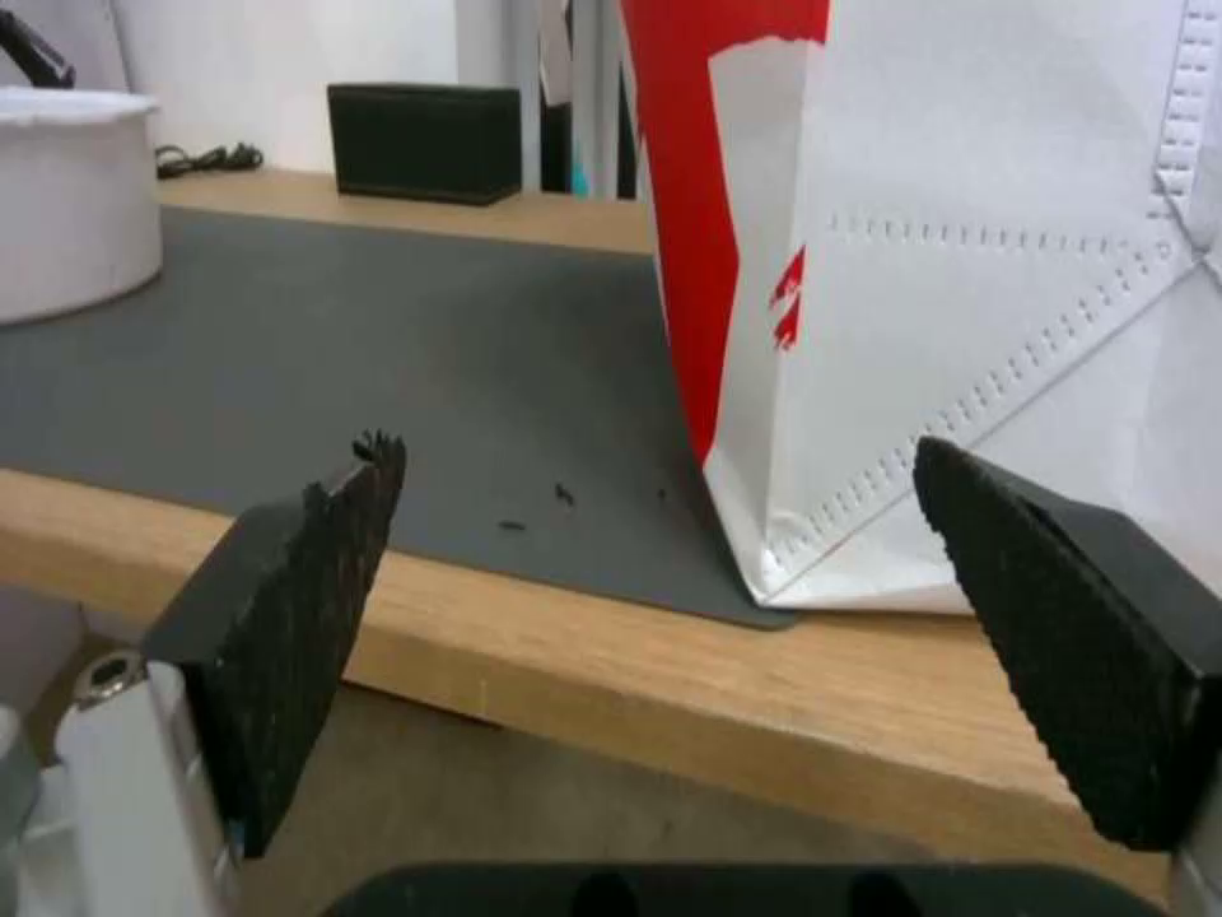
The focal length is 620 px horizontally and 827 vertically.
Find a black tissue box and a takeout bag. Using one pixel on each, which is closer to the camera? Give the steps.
Black tissue box: pixel (409, 142), depth: about 72.5 cm
Takeout bag: pixel (936, 212), depth: about 18.3 cm
Depths: 18.3 < 72.5
Closer to the camera: takeout bag
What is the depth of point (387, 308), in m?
0.454
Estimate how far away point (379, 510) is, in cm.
11.8
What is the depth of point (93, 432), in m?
0.309
